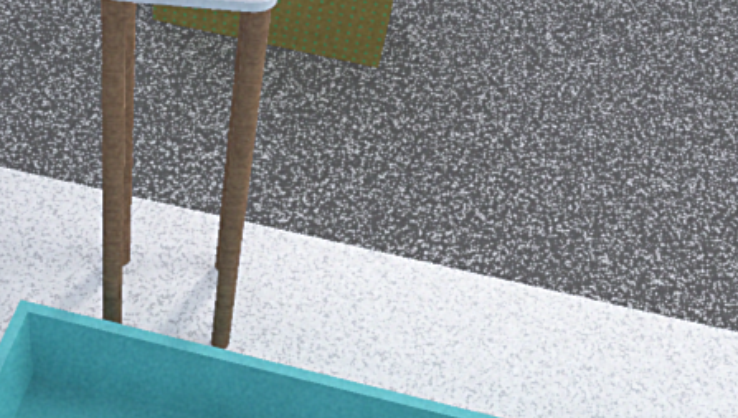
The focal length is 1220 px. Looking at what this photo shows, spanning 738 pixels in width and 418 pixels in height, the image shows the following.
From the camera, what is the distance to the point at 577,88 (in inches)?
91.91

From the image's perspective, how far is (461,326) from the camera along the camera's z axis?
0.919 m

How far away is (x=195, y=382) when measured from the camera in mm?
798

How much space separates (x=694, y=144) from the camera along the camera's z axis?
227.8 cm

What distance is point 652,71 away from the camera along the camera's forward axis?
240.2 centimetres

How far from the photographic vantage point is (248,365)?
77.4 cm

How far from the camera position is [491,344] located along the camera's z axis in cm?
91.2

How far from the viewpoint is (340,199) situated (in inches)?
80.64

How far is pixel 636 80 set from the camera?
2.377 metres
